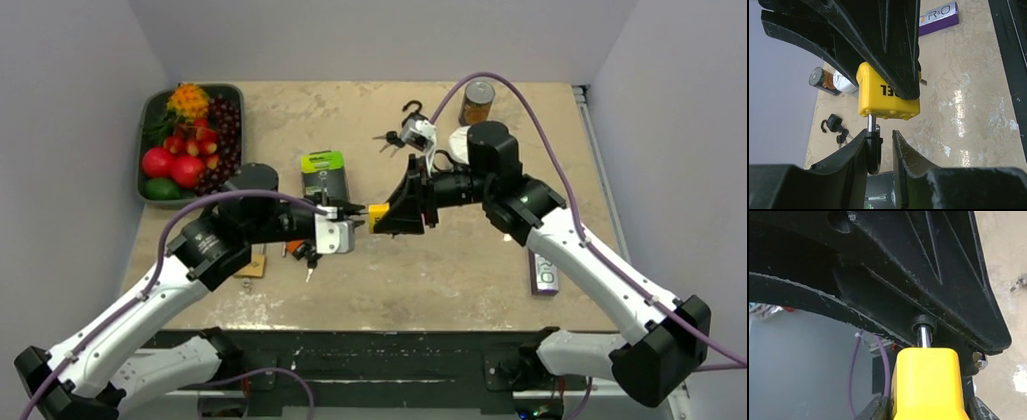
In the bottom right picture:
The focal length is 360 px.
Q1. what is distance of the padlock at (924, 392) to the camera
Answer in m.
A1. Approx. 0.114 meters.

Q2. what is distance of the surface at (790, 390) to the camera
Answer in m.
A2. Approx. 0.692 meters.

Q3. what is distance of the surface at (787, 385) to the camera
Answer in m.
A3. Approx. 0.704 meters.

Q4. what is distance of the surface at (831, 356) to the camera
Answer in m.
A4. Approx. 0.665 meters.

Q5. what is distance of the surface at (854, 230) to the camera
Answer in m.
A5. Approx. 0.134 meters.

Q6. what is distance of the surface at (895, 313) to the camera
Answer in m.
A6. Approx. 0.155 meters.

